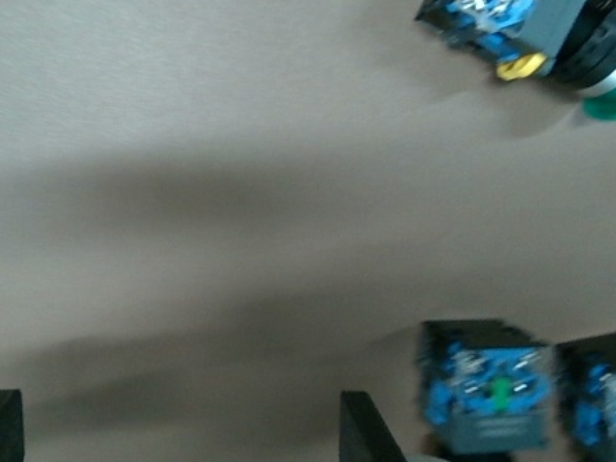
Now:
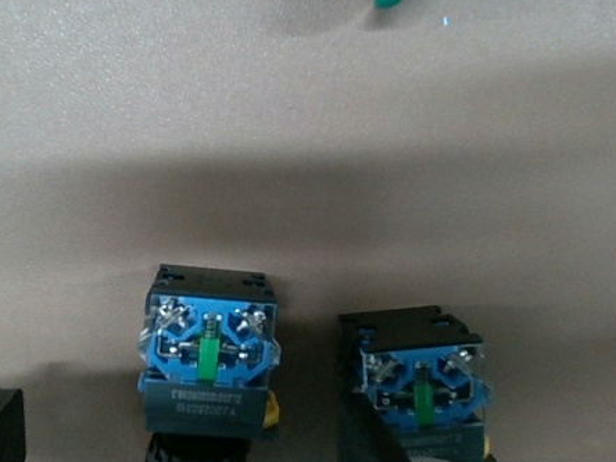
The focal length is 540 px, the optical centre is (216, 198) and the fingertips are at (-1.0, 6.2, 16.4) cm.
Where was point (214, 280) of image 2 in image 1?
[488, 333]
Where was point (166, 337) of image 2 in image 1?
[469, 380]
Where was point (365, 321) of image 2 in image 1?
[585, 347]
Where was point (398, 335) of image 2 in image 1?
out of view
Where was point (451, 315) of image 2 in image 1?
out of view
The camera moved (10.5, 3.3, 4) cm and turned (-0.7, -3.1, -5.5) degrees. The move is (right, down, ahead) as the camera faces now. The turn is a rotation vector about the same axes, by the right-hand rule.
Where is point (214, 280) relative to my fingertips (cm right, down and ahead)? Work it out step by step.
In image 1: (488, 333)
Lens distortion: small
Corrected for the turn = (488, 333) rotated by (0.7, 3.1, 5.5) degrees = (510, 357)
Shift in x = 510 - 214 = 296 px
Pixels from centre = 510 - 216 = 294 px
Depth = (focal length * move right - pixels from centre * move ahead) / shift = (540 * 10.5 - 294 * 4) / 296 = (5670 - 1176) / 296 = 4494 / 296 = 15.2 cm
Right of the camera = (x - centre x) * depth / focal length = (214 - 216) * 15.2 / 540 = -0.1 cm
Down from the camera = (y - centre y) * depth / focal length = (280 - 198) * 15.2 / 540 = 2.3 cm
From the fingertips = (right, down, depth) - fingertips = (-0.1, 2.3, 15.2) - (-1.0, 6.2, 16.4) = (0.9, -3.9, -1.2) cm
Between the fingers? no
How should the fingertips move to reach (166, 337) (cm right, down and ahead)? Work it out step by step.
In image 1: (469, 380)
Lens distortion: small
Corrected for the turn = (469, 380) rotated by (0.7, 3.1, 5.5) degrees = (485, 403)
Shift in x = 485 - 166 = 319 px
Pixels from centre = 485 - 216 = 269 px
Depth = (focal length * move right - pixels from centre * move ahead) / shift = (540 * 10.5 - 269 * 4) / 319 = (5670 - 1076) / 319 = 4594 / 319 = 14.4 cm
Right of the camera = (x - centre x) * depth / focal length = (166 - 216) * 14.4 / 540 = -1.3 cm
Down from the camera = (y - centre y) * depth / focal length = (337 - 198) * 14.4 / 540 = 3.7 cm
From the fingertips = (right, down, depth) - fingertips = (-1.3, 3.7, 14.4) - (-1.0, 6.2, 16.4) = (-0.3, -2.5, -2.0) cm
Between the fingers? no
